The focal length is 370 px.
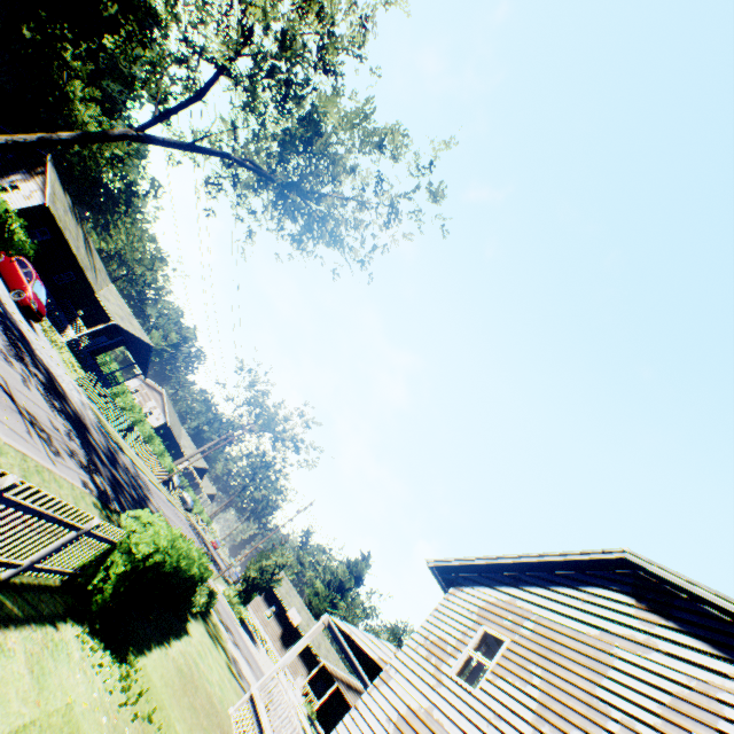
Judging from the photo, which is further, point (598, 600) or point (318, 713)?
point (318, 713)

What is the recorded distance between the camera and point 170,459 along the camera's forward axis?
4641cm

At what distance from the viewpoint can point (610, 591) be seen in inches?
364

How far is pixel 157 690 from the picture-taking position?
8328 millimetres

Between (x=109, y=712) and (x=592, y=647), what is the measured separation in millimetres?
9599

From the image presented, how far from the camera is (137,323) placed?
137 ft

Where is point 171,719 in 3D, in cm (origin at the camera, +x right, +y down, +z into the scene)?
(-433, 781, 812)

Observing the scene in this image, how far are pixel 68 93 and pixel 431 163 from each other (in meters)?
62.4

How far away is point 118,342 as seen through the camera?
45.2 meters

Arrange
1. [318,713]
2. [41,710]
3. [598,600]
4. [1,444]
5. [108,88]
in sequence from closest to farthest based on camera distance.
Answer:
[41,710]
[1,444]
[598,600]
[318,713]
[108,88]

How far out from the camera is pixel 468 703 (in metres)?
8.66

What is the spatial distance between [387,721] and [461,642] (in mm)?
2689

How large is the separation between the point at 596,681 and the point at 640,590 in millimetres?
2499

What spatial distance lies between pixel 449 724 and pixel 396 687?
6.92 ft

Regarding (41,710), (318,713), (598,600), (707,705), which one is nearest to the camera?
(41,710)

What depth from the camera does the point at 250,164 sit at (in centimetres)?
2206

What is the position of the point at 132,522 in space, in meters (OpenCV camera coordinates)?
(-4.91, 3.26, 7.69)

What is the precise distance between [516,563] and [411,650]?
4126 mm

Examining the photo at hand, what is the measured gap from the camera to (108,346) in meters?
44.7

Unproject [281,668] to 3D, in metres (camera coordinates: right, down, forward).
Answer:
(-3.25, 11.46, 13.97)

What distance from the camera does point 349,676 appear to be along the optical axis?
4041 cm

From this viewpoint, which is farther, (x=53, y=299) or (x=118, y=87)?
(x=118, y=87)

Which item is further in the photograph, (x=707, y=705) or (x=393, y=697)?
(x=393, y=697)
